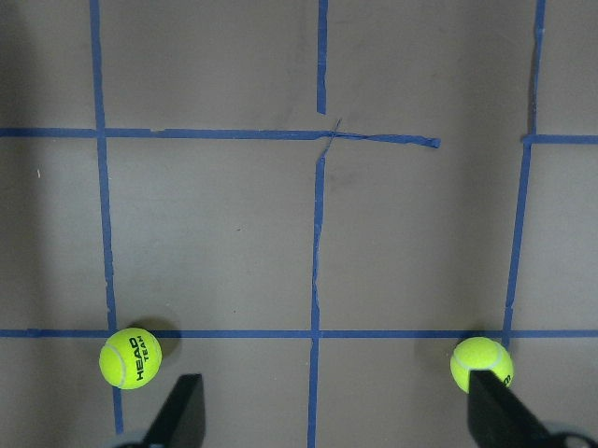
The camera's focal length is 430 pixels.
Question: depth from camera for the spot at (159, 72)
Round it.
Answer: Close to 47 cm.

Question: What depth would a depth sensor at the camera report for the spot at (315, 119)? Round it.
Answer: Maybe 48 cm.

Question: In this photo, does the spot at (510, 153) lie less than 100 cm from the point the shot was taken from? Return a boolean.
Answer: True

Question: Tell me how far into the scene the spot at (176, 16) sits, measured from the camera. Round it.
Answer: It's roughly 46 cm from the lens.

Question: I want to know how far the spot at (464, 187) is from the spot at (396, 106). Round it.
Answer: About 12 cm.

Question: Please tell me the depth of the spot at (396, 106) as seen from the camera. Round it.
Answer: Approximately 48 cm.

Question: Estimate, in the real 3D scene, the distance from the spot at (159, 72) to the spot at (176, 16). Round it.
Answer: Around 6 cm, point to point.

